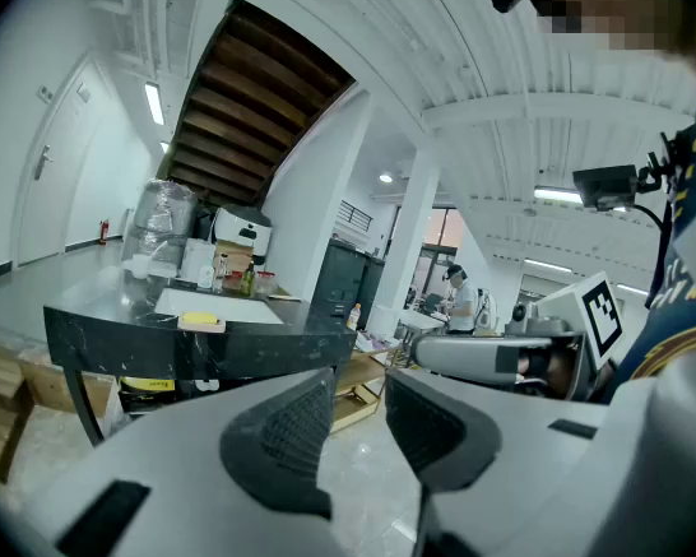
<question>Check the photo: how much farther is point 236,190 than point 370,106? Answer in feet. Just the number.</question>
<answer>3.2</answer>
<question>Check the photo: how much farther is point 492,210 than point 423,325? Answer in feet. Just the number.</question>
<answer>2.3</answer>
<question>what is distance of point 312,212 to the camera
Answer in feet. Just the number.</question>
<answer>4.9</answer>
<question>Estimate the camera's range to point 260,230. Answer in feet. Just the number.</question>
<answer>5.6</answer>
<question>Could you estimate how far point 260,289 is from the camera? Answer in feet. Just the number.</question>
<answer>5.1</answer>
